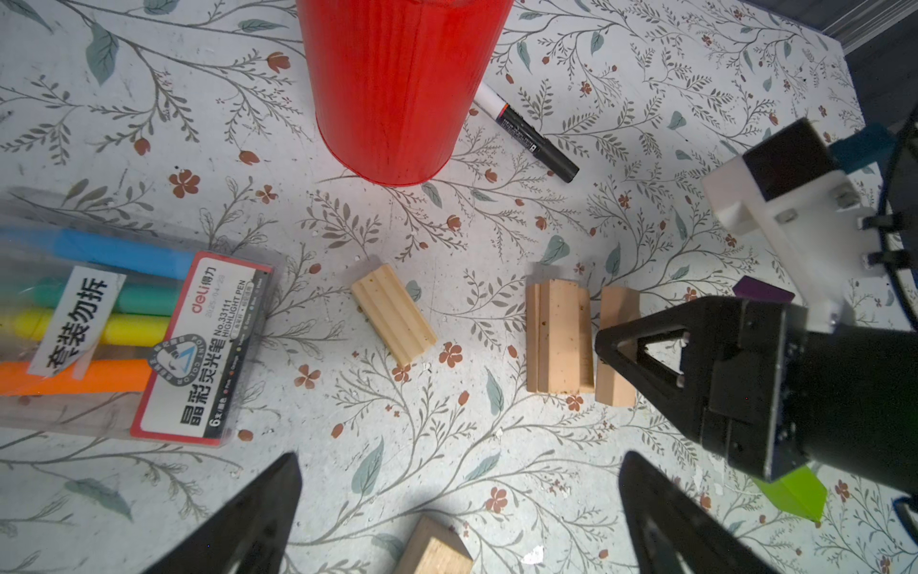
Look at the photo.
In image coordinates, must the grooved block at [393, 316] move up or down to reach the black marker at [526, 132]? Up.
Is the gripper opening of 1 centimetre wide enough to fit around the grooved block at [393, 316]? No.
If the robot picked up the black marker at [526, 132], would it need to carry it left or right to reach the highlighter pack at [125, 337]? Left.
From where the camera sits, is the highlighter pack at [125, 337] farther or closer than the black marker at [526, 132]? Closer.
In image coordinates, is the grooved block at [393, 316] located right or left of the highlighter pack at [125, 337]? Right.
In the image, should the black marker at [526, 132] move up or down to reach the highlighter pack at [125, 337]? Down.
